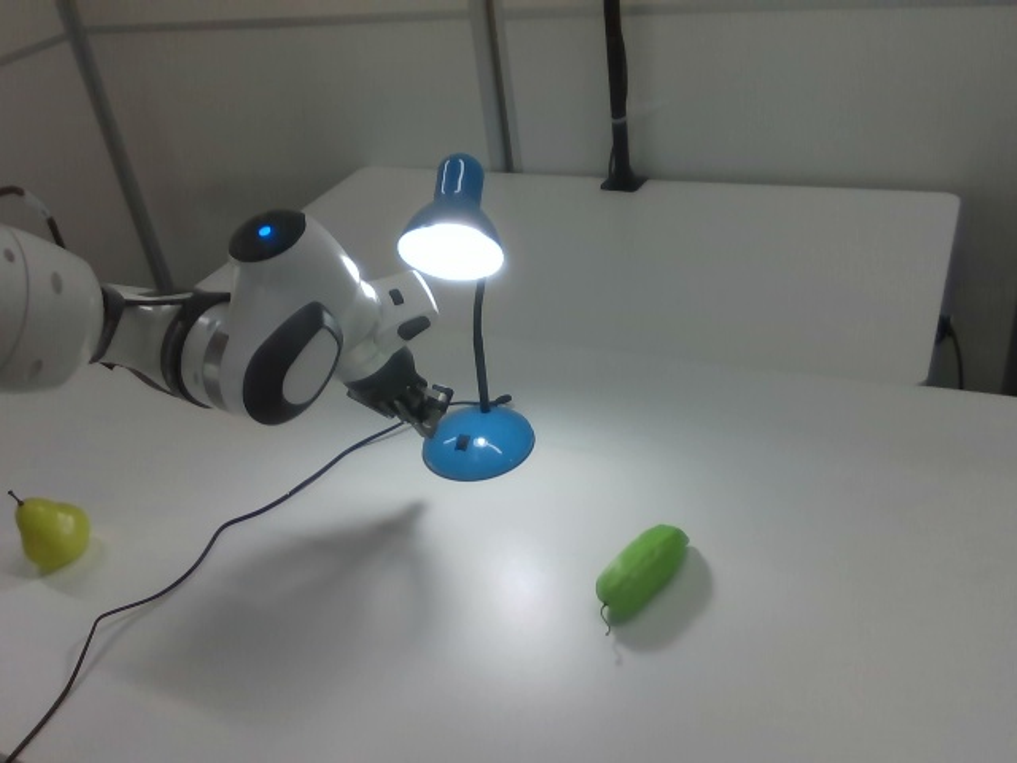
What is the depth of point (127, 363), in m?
0.822
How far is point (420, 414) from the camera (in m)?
1.057
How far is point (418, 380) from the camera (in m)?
0.996
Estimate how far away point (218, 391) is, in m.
0.814
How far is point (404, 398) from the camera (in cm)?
101.0
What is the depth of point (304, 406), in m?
0.834
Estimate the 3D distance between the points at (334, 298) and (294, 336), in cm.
5.9
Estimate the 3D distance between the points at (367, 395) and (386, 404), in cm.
6.1
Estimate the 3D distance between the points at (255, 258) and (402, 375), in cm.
22.2
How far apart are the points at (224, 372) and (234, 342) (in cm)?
2.6
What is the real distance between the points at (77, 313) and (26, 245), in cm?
5.1
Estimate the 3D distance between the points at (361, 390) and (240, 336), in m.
0.184
